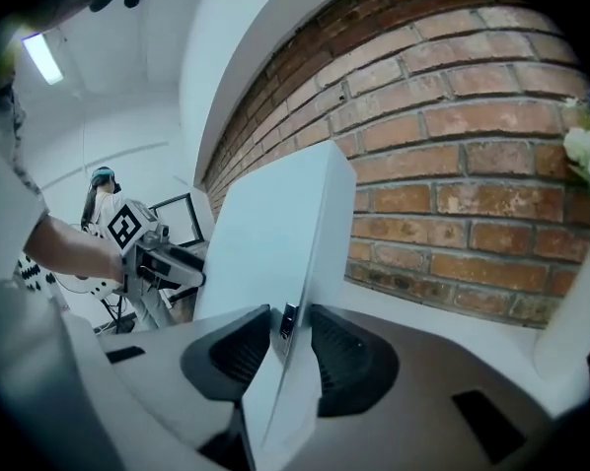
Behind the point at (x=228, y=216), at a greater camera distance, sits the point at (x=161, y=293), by 130.5 centimetres.
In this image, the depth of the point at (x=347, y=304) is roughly 31.7 centimetres.
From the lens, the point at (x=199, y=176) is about 141.5 centimetres away.
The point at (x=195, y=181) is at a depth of 152.8 centimetres.
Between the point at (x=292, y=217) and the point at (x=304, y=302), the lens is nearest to the point at (x=304, y=302).
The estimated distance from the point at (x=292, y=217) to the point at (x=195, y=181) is 193.8 centimetres.
